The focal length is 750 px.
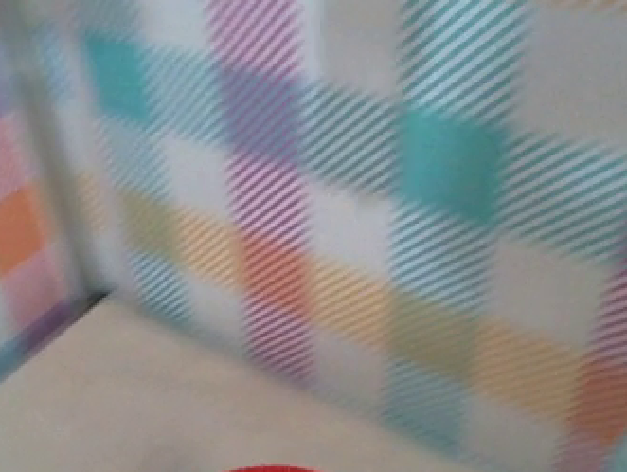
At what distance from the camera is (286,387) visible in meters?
0.80

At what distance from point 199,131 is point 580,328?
0.38 metres

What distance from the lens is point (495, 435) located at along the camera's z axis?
2.285 ft

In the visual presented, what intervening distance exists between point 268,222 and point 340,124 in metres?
0.15

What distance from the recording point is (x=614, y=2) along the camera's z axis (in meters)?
0.46

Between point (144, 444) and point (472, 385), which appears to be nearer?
point (472, 385)

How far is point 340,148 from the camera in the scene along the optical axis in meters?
0.63

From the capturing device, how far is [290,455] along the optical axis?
72.1cm

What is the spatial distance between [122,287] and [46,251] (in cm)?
10.4

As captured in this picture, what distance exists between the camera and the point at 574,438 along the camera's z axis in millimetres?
643

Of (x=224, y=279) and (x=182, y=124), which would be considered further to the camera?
(x=224, y=279)

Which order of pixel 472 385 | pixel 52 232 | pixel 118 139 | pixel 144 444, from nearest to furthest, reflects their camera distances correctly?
pixel 472 385, pixel 144 444, pixel 118 139, pixel 52 232

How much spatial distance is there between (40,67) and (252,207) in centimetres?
28.4

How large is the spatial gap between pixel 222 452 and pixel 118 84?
37.9cm

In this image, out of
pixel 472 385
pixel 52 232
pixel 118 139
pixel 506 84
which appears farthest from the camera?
pixel 52 232

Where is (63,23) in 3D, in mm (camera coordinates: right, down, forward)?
(-245, -207, 737)

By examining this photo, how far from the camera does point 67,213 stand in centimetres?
89.7

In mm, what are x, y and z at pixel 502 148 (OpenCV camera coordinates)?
(132, -60, 543)

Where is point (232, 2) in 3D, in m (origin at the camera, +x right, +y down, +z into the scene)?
(-0.066, -0.183, 0.609)

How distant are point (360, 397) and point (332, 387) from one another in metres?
0.04

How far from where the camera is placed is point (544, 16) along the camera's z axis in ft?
1.58

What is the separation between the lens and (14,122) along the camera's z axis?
810 mm
